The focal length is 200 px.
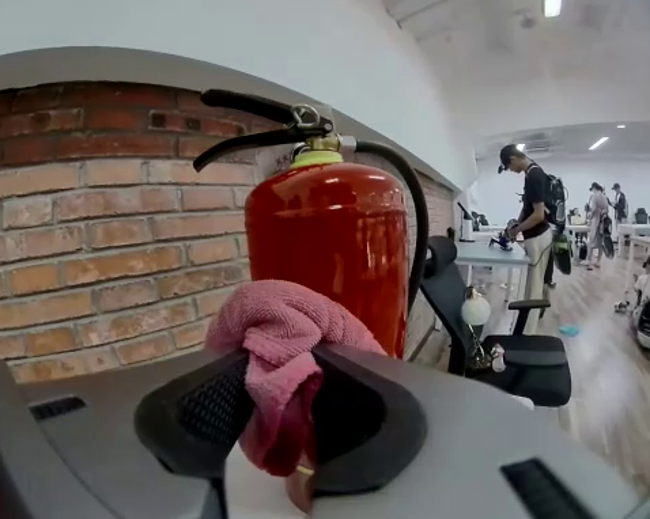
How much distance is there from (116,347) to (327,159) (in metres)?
0.473

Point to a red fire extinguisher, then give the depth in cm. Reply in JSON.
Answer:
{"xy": [331, 249], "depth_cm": 13.0}

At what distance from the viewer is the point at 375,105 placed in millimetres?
638

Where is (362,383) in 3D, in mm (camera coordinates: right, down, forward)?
(15, 45, 71)

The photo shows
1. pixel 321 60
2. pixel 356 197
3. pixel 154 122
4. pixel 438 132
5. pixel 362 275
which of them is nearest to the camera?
pixel 356 197

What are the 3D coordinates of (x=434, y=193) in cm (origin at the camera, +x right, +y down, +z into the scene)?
(105.2, -59.8, 184.1)

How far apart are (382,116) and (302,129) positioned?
73.2 cm

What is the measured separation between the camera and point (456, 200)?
263.3 centimetres

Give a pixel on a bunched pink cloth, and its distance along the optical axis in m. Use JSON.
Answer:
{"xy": [278, 345], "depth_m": 0.090}

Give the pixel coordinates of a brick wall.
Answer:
(57, 235)

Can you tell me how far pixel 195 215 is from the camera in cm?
36.4

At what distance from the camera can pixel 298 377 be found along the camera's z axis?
0.282ft

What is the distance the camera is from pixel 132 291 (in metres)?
0.281

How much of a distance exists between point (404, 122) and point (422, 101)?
58.5 cm

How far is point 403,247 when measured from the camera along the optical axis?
0.152 metres

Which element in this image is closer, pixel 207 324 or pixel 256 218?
pixel 256 218

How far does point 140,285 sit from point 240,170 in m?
0.334

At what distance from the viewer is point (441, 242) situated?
105.6 cm

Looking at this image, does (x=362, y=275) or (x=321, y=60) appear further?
(x=321, y=60)

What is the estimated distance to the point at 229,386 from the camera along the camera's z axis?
75 millimetres
